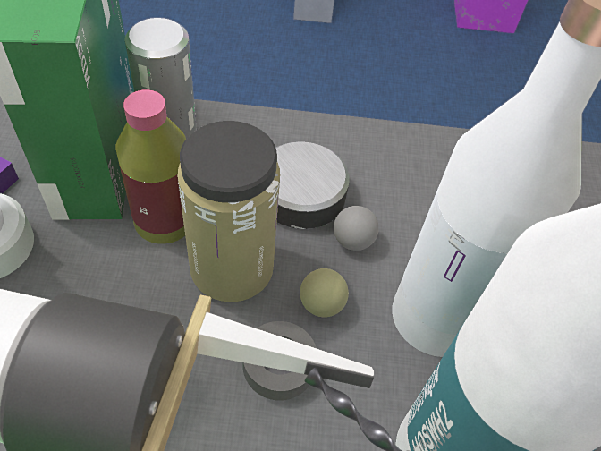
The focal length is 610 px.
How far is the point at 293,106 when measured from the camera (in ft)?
5.808

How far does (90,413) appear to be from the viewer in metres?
0.214

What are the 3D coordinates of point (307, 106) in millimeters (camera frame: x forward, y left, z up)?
(1774, -19, 350)

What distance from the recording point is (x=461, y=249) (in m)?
0.386

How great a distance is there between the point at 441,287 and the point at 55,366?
279 millimetres

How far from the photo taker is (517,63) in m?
1.963

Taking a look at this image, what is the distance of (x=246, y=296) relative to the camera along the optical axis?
0.501 m

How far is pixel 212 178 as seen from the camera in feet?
1.298

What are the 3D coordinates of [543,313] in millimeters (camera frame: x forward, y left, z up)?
(243, -96, -35)

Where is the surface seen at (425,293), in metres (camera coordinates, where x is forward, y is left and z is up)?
(0.442, -0.090, -0.049)

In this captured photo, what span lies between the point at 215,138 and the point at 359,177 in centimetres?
22.0

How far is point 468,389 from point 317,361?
87 mm

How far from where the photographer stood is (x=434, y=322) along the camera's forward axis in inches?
17.99

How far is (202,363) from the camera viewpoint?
1.554 feet

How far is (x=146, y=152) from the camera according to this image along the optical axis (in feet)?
1.487

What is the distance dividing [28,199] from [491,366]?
44.7cm

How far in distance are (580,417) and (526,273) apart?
0.214ft
